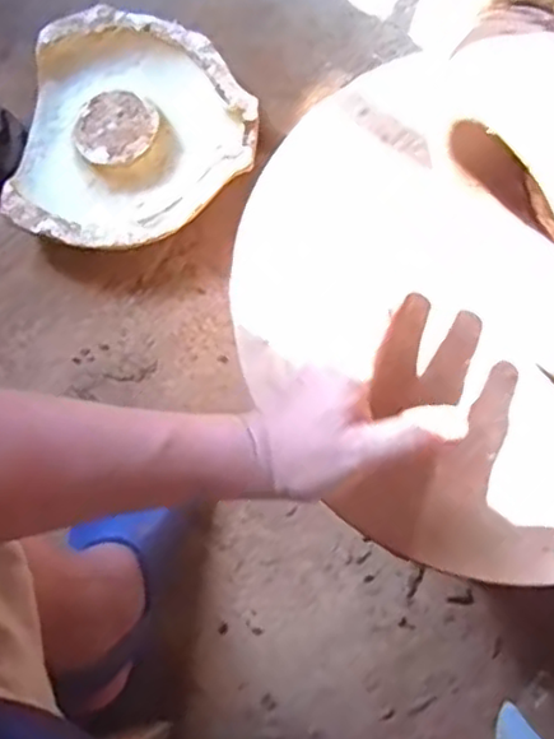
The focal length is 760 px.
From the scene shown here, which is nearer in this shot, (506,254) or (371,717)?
(506,254)

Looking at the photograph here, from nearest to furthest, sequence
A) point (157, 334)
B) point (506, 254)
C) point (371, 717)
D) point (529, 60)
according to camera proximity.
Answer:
point (529, 60), point (506, 254), point (371, 717), point (157, 334)

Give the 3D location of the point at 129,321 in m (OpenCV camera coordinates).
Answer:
(-0.163, -0.056, 0.854)

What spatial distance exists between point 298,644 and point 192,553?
5.40 inches

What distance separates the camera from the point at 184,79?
0.860 meters

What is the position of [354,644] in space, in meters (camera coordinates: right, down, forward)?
(0.078, 0.265, 0.771)

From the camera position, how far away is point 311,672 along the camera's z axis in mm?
769

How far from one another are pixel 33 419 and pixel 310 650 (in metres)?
0.475

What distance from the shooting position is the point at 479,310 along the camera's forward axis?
0.545 m

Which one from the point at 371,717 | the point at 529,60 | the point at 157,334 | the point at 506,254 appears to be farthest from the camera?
the point at 157,334

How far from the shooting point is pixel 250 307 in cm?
55.3

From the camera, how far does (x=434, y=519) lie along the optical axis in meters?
0.515

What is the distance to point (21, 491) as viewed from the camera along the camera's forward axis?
394 millimetres

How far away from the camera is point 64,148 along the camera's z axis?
0.870m

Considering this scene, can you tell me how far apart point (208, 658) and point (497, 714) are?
0.281 meters

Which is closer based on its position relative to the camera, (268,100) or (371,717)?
(371,717)

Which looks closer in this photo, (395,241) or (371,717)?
(395,241)

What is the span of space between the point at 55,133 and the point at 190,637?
58.0 centimetres

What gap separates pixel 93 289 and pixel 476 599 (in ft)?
1.724

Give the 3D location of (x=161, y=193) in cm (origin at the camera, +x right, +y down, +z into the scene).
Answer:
(-13.2, -20.4, 86.1)

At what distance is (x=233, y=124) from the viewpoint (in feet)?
2.752

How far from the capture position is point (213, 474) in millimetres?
439

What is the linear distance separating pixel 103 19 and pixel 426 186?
52.3cm
